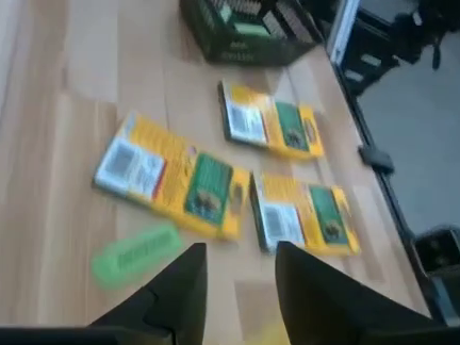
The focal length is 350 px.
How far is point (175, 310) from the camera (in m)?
0.064
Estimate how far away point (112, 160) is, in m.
0.244
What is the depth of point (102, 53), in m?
0.301
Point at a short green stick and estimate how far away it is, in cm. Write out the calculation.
Position in the image: (136, 256)
Opposite edges: (94, 276), (178, 234)
Size in the image = sqrt((178 - 94)^2 + (276 - 234)^2) = 94 px
Real size: about 6.5 cm
Distance = focal length * real size / size in the image = 350 * 6.5 / 94 = 24.2 cm
